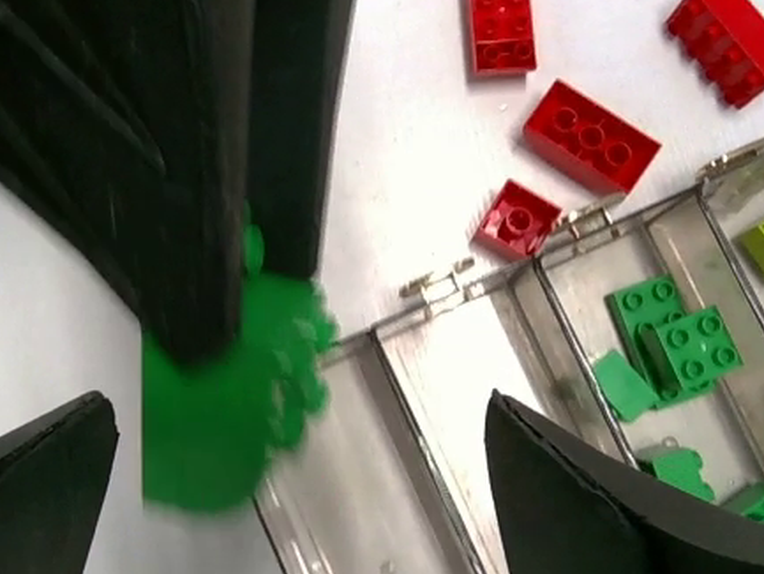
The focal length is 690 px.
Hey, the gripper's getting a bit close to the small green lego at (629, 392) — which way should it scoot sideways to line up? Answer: right
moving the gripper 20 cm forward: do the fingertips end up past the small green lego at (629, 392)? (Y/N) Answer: Y
